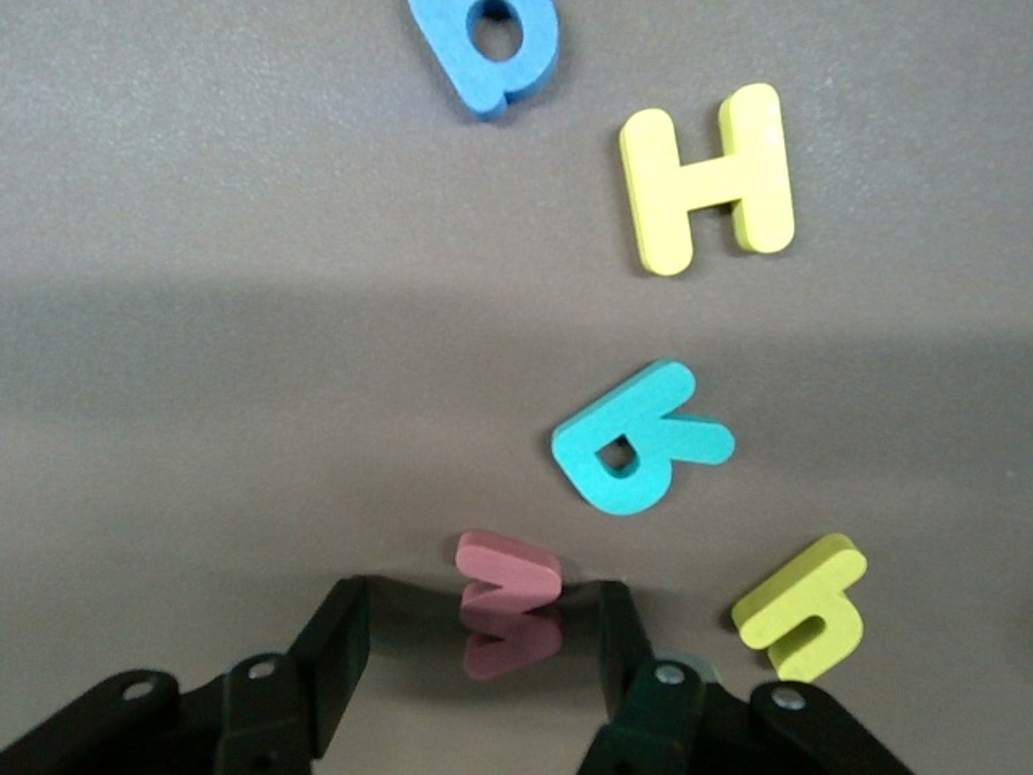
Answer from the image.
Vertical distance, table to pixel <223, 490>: 0.000 metres
